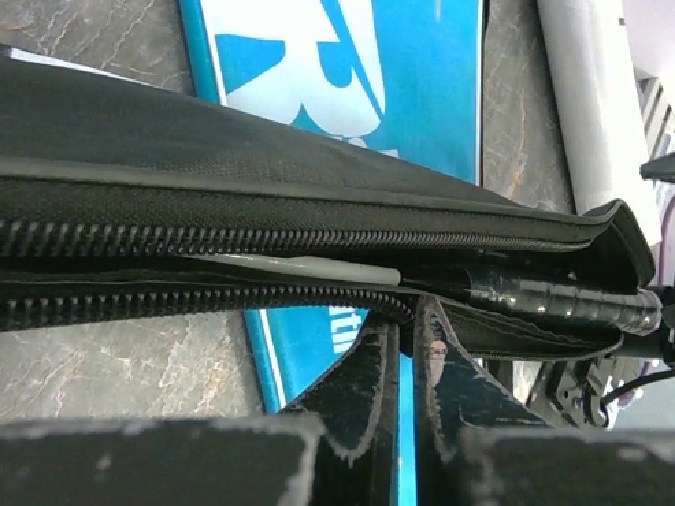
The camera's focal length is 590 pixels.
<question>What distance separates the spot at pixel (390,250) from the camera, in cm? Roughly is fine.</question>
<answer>around 15 cm</answer>
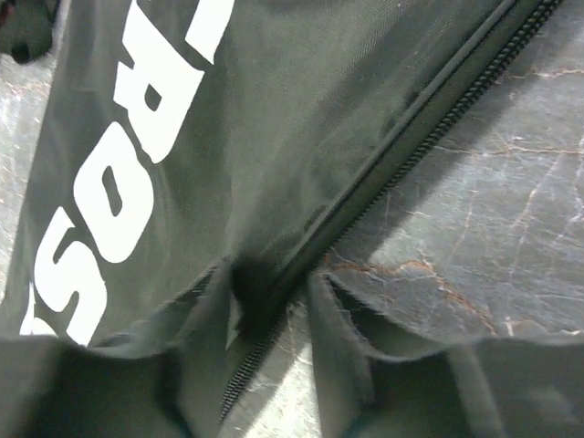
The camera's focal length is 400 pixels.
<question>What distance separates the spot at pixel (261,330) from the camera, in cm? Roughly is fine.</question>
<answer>around 15 cm</answer>
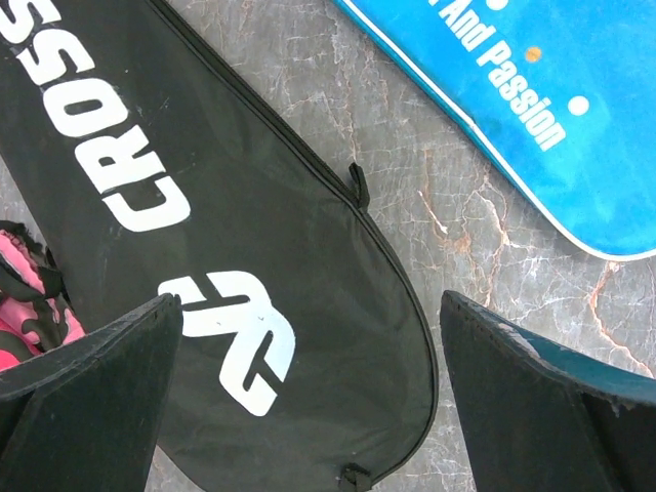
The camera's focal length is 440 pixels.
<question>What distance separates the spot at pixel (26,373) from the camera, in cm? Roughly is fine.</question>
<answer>around 8 cm</answer>
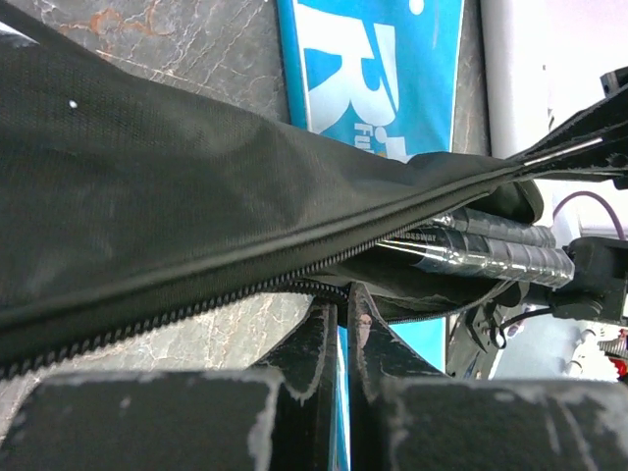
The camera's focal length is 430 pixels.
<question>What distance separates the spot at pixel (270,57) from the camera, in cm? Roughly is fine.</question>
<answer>around 28 cm</answer>
